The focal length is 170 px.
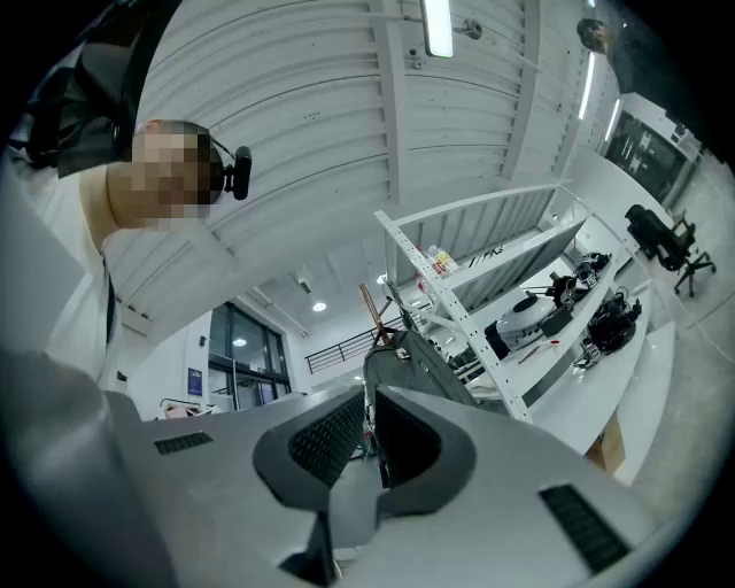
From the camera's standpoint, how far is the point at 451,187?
2139 mm

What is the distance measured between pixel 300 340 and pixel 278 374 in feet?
7.81

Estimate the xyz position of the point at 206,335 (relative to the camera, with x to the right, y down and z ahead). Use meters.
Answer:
(-3.198, 0.830, 2.701)

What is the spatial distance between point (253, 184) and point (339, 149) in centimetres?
86.9

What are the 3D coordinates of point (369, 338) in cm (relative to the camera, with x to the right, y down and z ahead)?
(13.4, 186.0, 724.2)

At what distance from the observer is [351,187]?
1.71 metres

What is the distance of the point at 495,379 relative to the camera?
1.582ft

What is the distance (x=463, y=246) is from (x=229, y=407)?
502.1 centimetres

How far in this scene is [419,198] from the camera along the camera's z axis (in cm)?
212.2

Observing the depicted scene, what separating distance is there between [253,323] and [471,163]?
22.933 feet

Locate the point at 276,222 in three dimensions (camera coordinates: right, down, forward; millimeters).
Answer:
(-965, -777, 1669)

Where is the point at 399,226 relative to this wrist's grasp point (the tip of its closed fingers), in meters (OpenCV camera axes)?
(0.183, -0.415, 0.778)

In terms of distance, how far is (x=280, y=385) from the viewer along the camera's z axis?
5198 mm

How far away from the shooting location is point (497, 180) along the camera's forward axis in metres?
2.29

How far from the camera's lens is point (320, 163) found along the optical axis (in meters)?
1.40

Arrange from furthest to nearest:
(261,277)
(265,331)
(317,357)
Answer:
(317,357), (265,331), (261,277)

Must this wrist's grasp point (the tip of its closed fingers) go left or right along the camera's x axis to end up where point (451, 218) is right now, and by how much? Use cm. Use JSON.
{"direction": "right", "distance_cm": 56.4}

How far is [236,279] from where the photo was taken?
1653mm

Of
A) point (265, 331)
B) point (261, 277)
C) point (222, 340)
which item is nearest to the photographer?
point (261, 277)

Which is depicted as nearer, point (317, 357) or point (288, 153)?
point (288, 153)

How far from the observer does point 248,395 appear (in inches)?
140.89

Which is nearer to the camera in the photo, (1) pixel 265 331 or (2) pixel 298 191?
(2) pixel 298 191

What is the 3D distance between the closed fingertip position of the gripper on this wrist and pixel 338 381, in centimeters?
757.3

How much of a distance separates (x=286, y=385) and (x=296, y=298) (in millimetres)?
3231

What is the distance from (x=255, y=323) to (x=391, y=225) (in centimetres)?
623.8

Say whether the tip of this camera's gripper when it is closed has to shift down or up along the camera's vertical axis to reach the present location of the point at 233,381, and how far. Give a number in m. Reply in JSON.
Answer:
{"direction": "down", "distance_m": 2.010}
